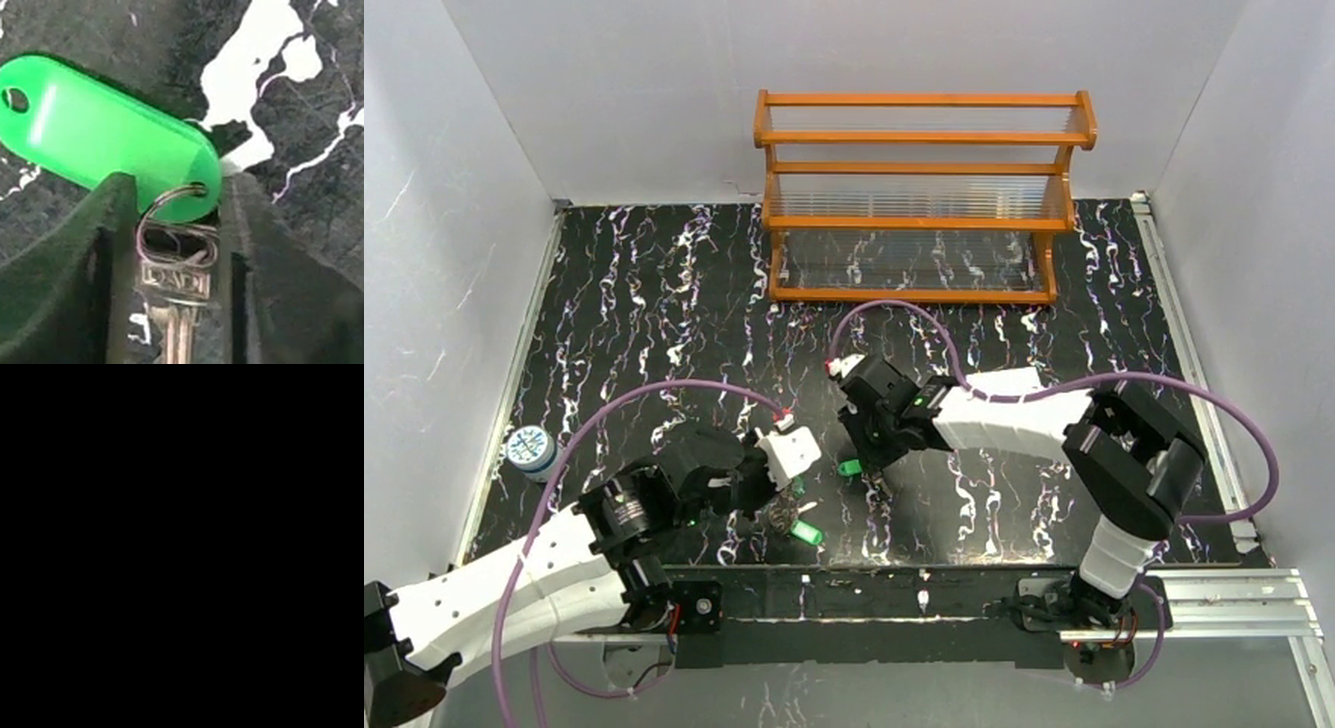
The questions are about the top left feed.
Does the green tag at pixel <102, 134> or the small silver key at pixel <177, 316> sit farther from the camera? The small silver key is the farther one.
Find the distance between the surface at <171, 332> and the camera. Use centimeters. Maybe 17.3 centimeters.
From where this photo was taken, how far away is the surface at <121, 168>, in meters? It's 0.147 meters away.
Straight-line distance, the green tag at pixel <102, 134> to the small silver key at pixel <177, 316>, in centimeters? Around 4.7 centimeters.
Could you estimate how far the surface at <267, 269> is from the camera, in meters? 0.095 meters.
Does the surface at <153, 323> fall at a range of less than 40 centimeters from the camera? yes
